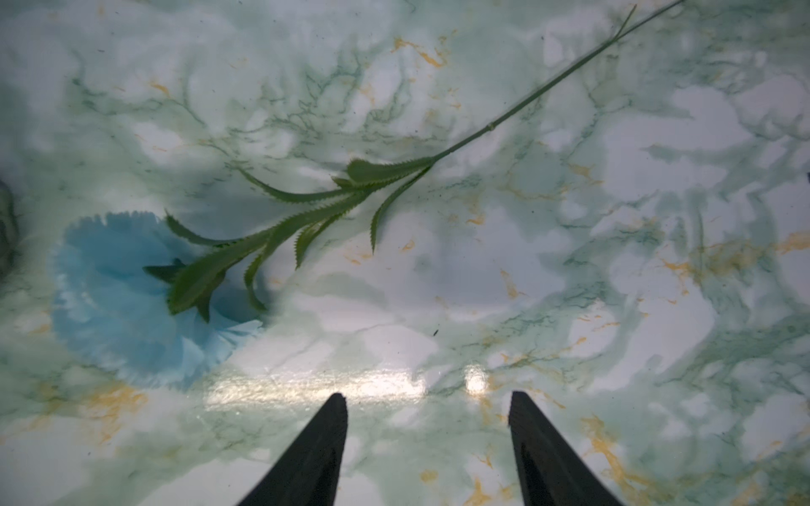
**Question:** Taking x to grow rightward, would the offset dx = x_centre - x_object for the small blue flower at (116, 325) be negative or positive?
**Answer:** positive

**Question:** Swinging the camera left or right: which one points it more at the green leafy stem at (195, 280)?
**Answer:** left

